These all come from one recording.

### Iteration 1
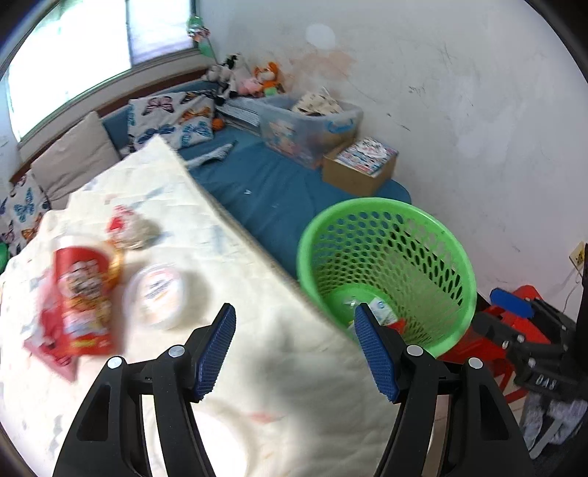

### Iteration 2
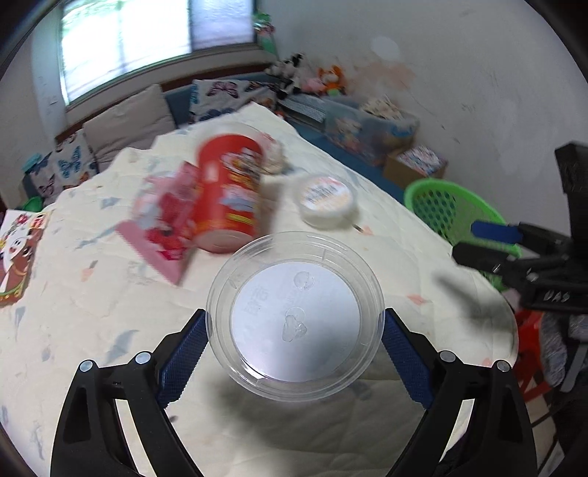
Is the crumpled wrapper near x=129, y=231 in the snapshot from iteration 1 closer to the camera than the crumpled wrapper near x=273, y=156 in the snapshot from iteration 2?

Yes

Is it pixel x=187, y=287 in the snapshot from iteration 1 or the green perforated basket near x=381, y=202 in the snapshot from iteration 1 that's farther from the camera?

The green perforated basket near x=381, y=202 in the snapshot from iteration 1

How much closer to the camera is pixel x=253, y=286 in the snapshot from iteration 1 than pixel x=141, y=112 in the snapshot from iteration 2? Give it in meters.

0.746 meters

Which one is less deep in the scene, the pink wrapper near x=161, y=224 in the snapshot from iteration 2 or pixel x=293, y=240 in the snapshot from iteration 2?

Pixel x=293, y=240 in the snapshot from iteration 2

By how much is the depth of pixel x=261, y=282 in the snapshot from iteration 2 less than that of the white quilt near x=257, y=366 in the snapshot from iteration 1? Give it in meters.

0.051 meters

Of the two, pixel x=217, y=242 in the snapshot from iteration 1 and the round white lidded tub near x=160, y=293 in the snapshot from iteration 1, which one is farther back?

Pixel x=217, y=242 in the snapshot from iteration 1

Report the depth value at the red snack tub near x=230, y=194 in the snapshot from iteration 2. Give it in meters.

Approx. 0.180 meters

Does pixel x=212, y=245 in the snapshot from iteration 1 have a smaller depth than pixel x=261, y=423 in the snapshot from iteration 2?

No

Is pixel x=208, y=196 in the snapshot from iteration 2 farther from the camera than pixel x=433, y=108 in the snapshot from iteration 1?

No

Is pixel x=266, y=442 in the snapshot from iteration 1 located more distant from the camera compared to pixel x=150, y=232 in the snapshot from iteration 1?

No

